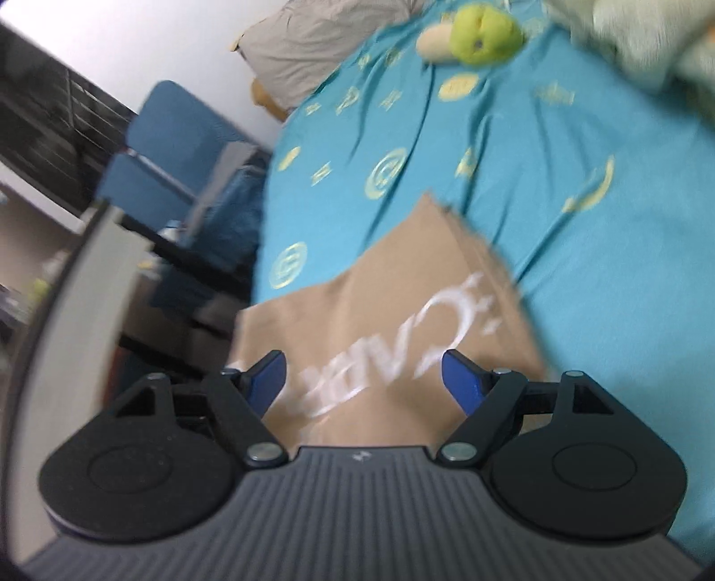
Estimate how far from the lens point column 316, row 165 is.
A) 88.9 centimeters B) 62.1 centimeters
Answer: B) 62.1 centimeters
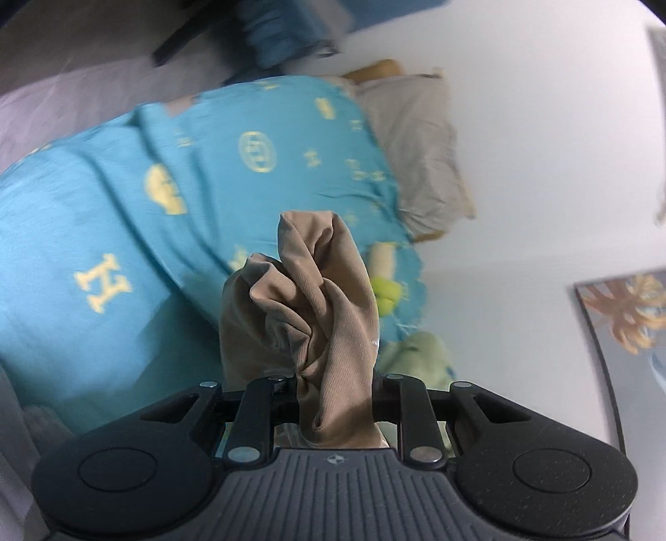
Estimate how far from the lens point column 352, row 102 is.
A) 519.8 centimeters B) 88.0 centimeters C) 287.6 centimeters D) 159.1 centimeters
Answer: B) 88.0 centimeters
